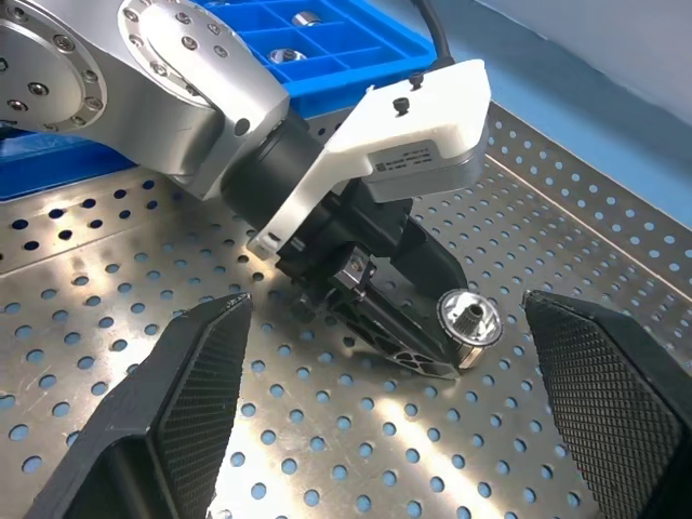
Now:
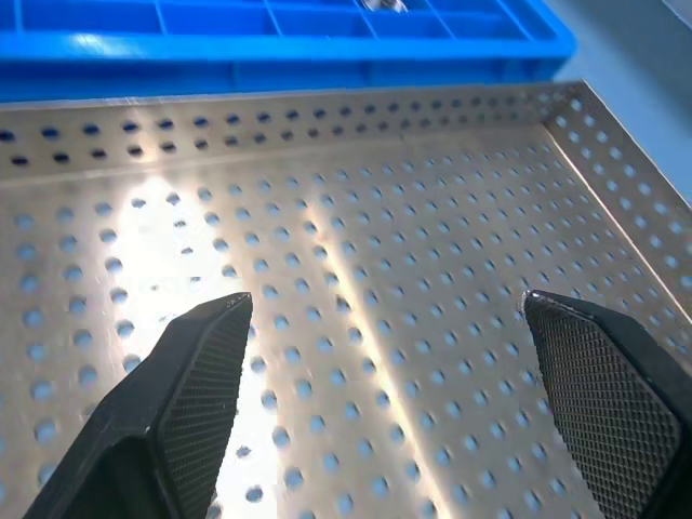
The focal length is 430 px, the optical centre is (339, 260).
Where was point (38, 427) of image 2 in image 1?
hidden
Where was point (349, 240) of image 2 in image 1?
hidden
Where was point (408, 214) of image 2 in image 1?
hidden
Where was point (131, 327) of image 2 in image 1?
hidden
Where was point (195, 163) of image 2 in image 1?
[150, 220]
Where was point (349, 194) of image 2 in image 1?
hidden
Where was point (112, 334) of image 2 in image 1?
hidden
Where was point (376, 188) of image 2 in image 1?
hidden
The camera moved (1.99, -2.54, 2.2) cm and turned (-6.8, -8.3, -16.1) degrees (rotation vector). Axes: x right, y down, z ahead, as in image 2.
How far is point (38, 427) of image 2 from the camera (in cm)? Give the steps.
Same point in image 1: hidden, so can't triangulate
Depth: about 15.9 cm
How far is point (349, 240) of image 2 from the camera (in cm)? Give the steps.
Same point in image 1: hidden, so can't triangulate
Depth: about 24.1 cm
